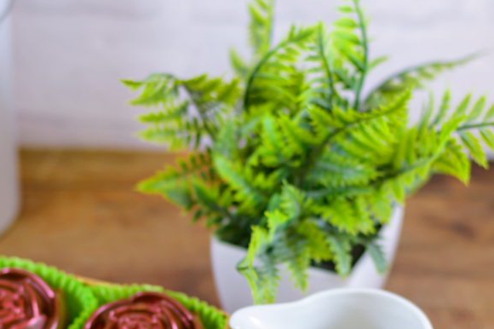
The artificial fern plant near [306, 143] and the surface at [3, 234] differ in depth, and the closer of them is the artificial fern plant near [306, 143].
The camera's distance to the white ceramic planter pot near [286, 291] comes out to 67.1 centimeters.
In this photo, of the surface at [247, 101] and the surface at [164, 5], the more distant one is the surface at [164, 5].
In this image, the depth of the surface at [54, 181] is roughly 86.6 centimeters.
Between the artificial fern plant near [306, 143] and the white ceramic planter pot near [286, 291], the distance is 7.8 centimeters.
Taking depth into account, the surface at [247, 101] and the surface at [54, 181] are 22.7 centimeters apart.
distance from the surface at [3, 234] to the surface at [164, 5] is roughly 18.0 centimeters
